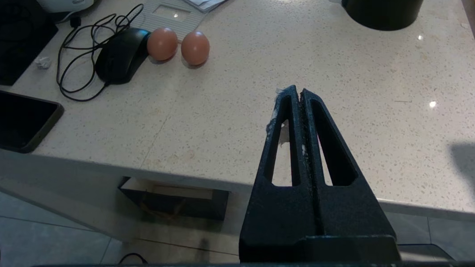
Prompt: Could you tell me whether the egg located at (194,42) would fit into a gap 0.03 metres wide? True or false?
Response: false

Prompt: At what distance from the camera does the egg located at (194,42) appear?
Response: 17.7 inches

